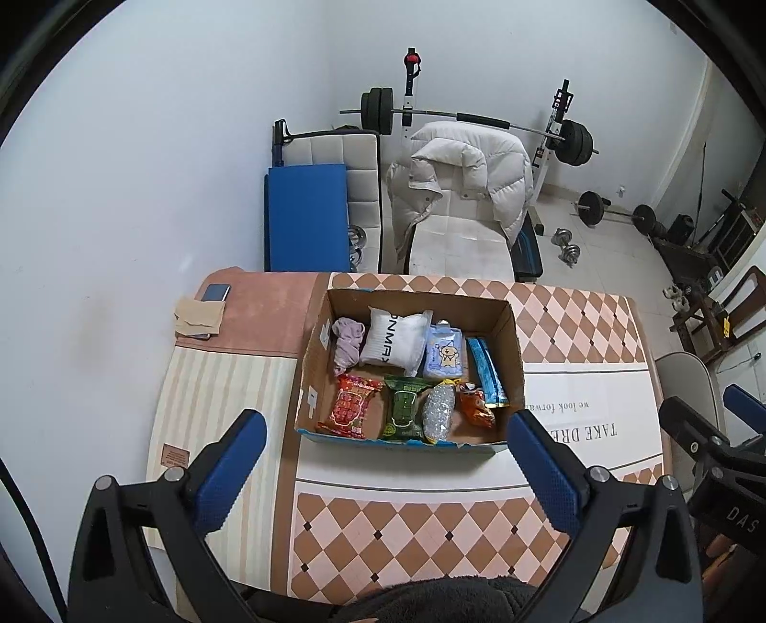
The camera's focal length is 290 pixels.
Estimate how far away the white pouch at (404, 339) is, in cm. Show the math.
True span ≈ 10.4 cm
Endpoints: (367, 332), (425, 344)
Span in the image = √((425 - 367)² + (344 - 332)²) = 59 px
Distance = focal length × true span / span in the image = 290 × 10.4 / 59 = 51.1 cm
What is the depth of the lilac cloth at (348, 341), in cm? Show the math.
True span ≈ 9.2 cm
Endpoints: (348, 318), (350, 367)
Span in the image = √((350 - 348)² + (367 - 318)²) = 49 px
Distance = focal length × true span / span in the image = 290 × 9.2 / 49 = 54.4 cm
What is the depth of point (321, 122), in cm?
135.0
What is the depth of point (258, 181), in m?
0.85
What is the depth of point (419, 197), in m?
1.12
